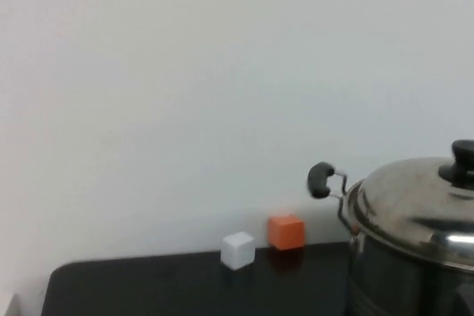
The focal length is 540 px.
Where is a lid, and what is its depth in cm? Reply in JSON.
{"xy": [460, 211], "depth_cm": 45.8}
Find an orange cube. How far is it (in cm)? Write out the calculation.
Position in the image: (286, 231)
Edge pixels: (267, 232), (304, 232)
Size in the image = 304 - 267 = 37 px
Actual size ≈ 4.9 cm
Distance = focal length * actual size / size in the image = 540 * 4.9 / 37 = 71.5 cm
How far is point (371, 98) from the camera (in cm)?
68.5
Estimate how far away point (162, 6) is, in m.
0.567
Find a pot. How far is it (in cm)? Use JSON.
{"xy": [402, 314], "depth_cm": 48.4}
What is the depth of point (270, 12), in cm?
60.4
